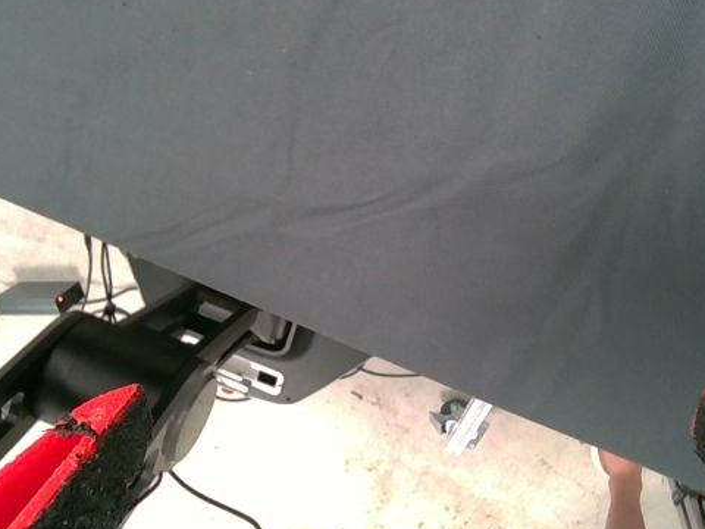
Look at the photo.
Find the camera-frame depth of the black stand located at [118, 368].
23 inches
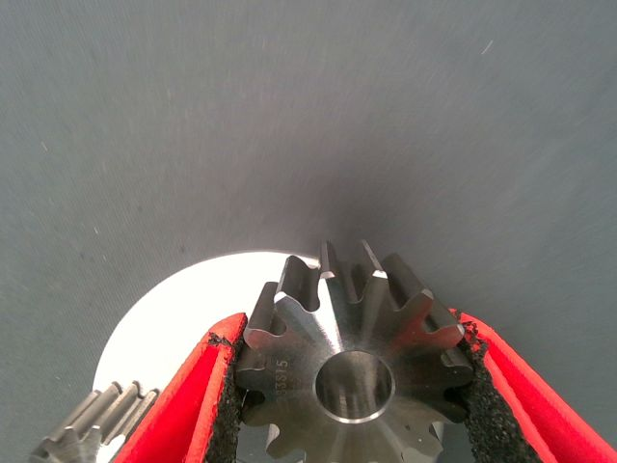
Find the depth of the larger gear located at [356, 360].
3 inches
